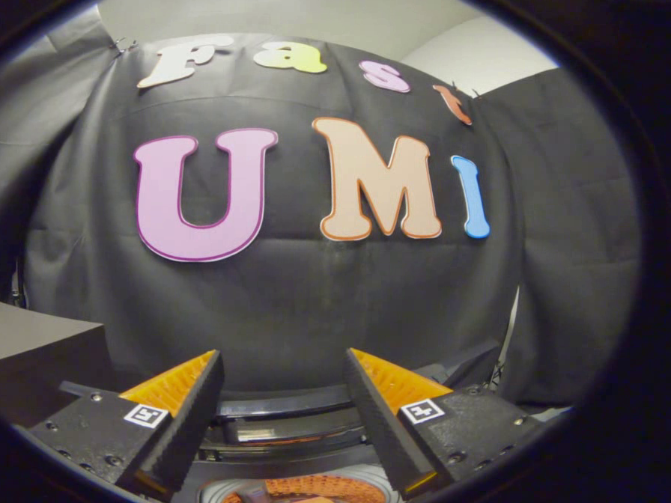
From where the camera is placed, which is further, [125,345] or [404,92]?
[404,92]

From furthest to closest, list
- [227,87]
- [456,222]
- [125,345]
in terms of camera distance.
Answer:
1. [456,222]
2. [227,87]
3. [125,345]

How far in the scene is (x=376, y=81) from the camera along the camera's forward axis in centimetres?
58.4

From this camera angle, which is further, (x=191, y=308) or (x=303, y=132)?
(x=303, y=132)

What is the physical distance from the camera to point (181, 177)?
378mm

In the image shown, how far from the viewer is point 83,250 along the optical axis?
29.2cm

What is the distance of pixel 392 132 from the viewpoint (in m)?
0.550

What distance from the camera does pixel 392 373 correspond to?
0.110 metres

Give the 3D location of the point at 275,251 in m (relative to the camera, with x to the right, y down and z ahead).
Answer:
(-0.106, 0.001, 0.423)

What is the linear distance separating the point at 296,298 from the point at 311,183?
0.823ft

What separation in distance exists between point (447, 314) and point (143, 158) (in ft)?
2.633

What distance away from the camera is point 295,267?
43.3cm

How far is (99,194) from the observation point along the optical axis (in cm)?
31.0

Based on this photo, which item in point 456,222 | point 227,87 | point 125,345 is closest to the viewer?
point 125,345

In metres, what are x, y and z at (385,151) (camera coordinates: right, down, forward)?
(0.126, -0.265, 0.525)

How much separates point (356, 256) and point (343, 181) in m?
0.167

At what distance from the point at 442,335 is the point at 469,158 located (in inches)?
24.65

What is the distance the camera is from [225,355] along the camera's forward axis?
1.253 ft

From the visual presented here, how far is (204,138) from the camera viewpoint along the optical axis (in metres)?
0.394

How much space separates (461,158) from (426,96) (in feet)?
0.973

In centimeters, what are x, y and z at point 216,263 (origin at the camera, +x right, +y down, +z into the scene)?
(-20.5, 2.5, 39.1)

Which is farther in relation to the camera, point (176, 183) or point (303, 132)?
point (303, 132)

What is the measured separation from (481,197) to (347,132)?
0.488m
